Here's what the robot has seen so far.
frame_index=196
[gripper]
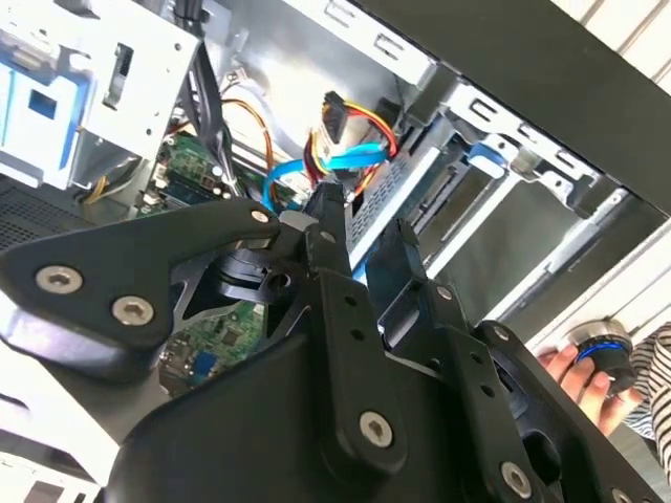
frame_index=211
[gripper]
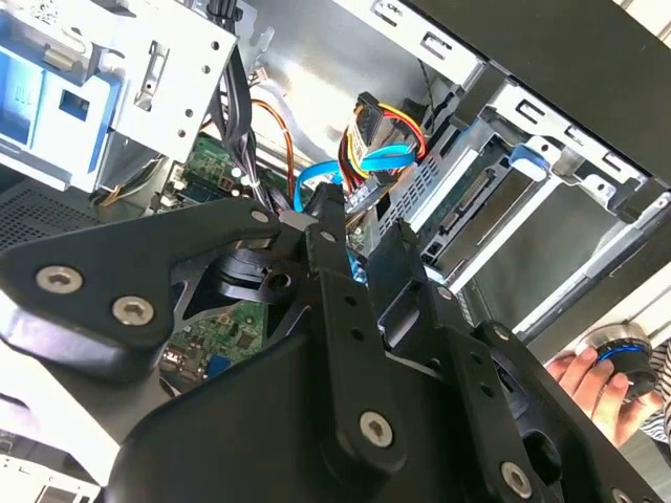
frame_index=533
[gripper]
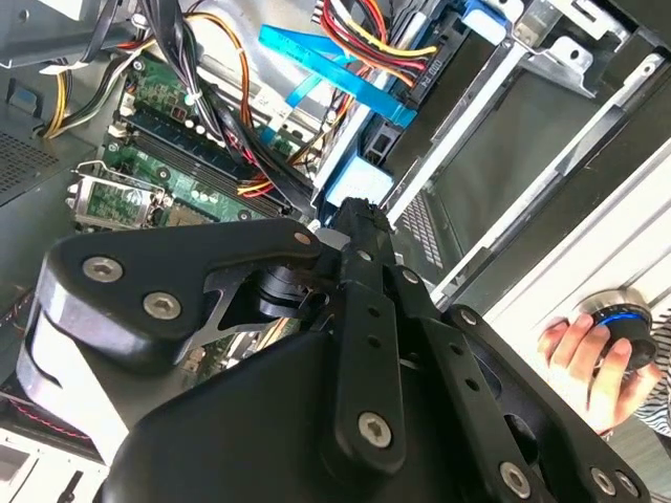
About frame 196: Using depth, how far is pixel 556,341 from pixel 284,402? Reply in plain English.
About 47.7 centimetres.
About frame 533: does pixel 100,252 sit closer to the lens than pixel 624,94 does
Yep.
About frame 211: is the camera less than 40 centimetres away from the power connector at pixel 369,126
Yep.
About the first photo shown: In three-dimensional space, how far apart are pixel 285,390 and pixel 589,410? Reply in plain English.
Looks like 46.2 centimetres.
